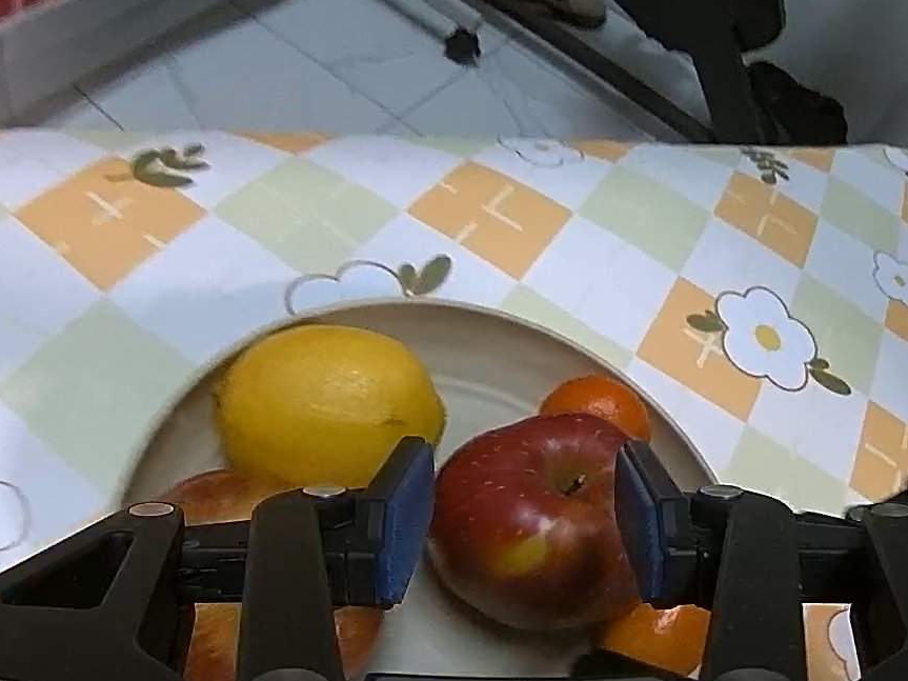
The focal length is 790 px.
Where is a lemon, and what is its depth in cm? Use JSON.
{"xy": [317, 403], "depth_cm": 19.3}
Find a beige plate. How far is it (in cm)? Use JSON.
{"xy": [492, 365], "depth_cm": 26.7}
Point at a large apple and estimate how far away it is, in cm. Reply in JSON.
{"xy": [527, 545], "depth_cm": 18.5}
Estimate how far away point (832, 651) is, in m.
0.255
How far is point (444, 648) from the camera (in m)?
0.213
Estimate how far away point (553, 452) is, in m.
0.202
